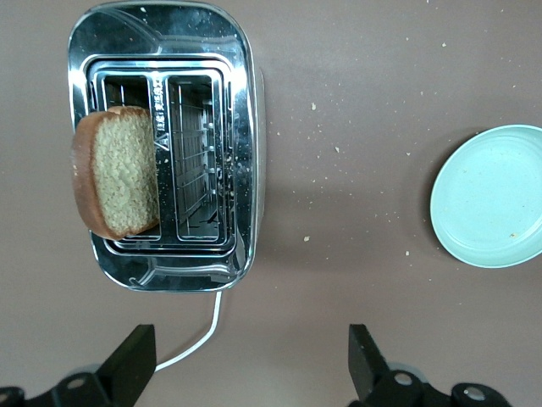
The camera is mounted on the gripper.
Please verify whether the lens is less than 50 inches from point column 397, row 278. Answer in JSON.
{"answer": true}
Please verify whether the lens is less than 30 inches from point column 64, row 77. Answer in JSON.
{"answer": true}
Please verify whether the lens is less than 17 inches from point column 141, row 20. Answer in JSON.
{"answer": true}
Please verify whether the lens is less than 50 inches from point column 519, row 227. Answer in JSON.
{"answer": true}
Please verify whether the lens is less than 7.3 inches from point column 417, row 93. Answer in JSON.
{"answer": false}
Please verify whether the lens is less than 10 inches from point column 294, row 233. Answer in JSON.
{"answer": false}
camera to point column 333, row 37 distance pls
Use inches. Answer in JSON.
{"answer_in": 16.3}
